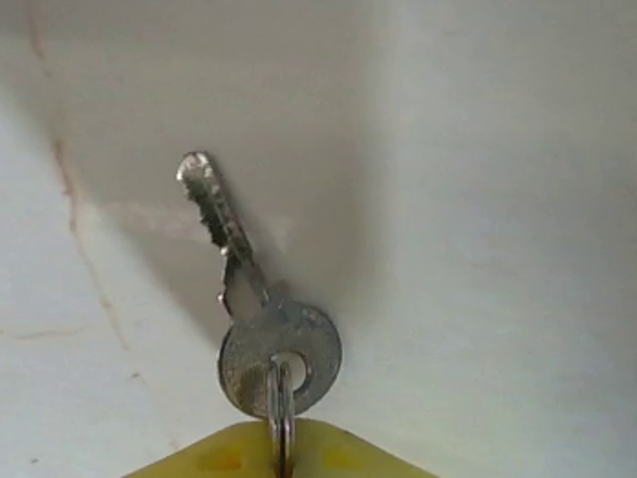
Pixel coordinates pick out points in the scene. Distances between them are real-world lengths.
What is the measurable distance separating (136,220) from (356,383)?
0.119 ft

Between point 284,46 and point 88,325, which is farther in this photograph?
point 88,325

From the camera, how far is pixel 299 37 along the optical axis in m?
0.08

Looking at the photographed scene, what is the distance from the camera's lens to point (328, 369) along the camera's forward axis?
94 mm

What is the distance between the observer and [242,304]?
0.10 meters

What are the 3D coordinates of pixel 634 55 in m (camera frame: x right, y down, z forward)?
(0.031, -0.018, 0.072)

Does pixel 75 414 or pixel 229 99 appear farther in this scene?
pixel 75 414

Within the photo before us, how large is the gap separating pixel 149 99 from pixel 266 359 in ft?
0.12

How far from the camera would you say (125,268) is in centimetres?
9.9

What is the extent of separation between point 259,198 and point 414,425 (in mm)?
36

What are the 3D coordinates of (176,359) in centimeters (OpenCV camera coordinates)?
(-2.0, 1.7, 10.3)

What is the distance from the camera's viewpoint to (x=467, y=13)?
0.07 m

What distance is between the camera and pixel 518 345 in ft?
0.28

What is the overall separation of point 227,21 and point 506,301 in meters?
0.05

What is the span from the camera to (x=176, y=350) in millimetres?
102

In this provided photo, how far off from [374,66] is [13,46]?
0.05m

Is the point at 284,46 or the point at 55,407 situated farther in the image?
the point at 55,407

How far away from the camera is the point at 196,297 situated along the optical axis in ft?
0.32

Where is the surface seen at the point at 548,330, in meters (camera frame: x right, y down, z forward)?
(0.026, 0.010, 0.085)

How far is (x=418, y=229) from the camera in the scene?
0.09 m
